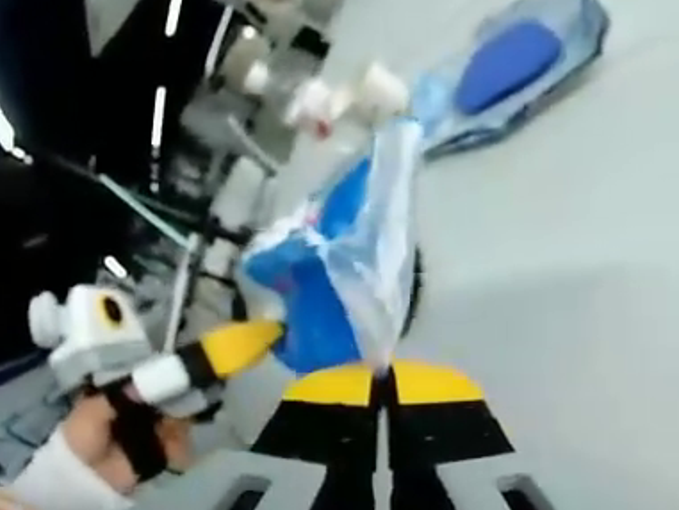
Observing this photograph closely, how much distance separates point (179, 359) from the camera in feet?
0.659

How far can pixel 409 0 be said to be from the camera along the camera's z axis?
53.7 centimetres

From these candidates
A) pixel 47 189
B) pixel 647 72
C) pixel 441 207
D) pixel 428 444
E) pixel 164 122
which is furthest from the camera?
pixel 164 122

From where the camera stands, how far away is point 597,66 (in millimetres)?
176

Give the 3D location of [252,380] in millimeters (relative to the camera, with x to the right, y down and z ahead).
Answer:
(-145, 210, 594)

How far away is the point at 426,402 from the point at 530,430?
0.124 metres

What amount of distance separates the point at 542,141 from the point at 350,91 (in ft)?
0.723

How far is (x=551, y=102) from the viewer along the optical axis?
0.691 feet

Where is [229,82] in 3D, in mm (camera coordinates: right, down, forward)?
(-1484, -2171, 4423)

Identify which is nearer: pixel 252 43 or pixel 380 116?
pixel 380 116

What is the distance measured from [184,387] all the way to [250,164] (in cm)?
213.2

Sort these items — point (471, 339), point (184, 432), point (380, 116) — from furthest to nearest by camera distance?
1. point (380, 116)
2. point (184, 432)
3. point (471, 339)

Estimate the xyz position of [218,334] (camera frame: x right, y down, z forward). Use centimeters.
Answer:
(-7.1, 4.8, 21.1)

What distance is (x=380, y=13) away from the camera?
25.93 inches

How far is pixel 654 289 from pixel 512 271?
92 millimetres

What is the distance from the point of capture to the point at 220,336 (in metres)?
0.211

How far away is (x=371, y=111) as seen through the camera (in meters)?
0.336

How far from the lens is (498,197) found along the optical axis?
0.783ft

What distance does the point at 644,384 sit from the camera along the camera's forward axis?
0.117m

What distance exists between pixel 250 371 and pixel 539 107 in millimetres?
572

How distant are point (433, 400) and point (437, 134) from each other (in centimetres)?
27.3

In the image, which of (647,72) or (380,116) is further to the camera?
(380,116)
